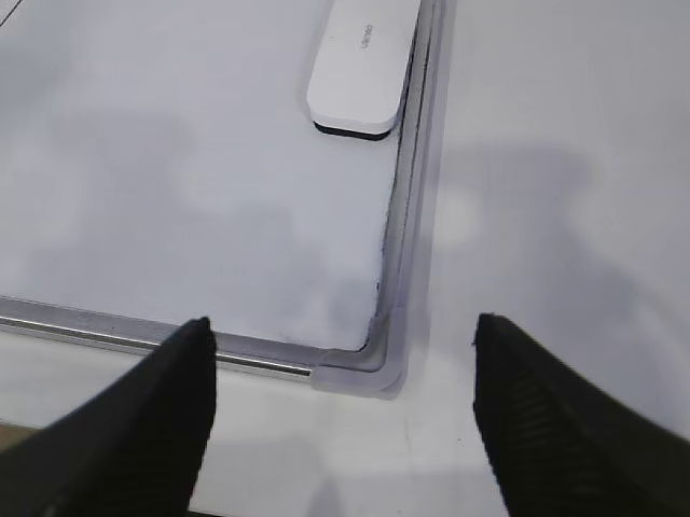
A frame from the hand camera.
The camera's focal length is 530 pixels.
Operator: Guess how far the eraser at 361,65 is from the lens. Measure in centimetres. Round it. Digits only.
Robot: 35
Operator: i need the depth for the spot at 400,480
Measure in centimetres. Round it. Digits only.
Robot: 26
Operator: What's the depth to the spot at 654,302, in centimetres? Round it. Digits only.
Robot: 31
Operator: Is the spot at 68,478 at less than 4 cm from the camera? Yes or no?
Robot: no
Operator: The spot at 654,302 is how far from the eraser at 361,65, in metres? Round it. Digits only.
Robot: 0.23
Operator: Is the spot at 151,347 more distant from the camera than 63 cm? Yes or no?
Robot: no
